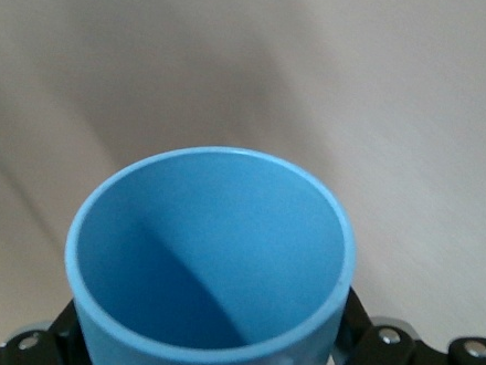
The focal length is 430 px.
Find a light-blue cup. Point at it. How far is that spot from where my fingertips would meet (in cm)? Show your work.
Where the fingertips would meet: at (218, 284), depth ≈ 16.4 cm
Light-blue cup: at (211, 254), depth ≈ 15.9 cm
Ahead = object depth - fingertip depth = 15.9 - 16.4 = -0.5 cm
Right of the fingertips ≈ -0.2 cm
Down from the fingertips ≈ -1.3 cm
Distance = √(ahead² + right² + down²) = √((-0.5)² + (-0.2)² + (-1.3)²) = 1.4 cm
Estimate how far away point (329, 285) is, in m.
0.13
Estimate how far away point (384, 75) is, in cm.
22.9
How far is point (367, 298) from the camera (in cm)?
24.6
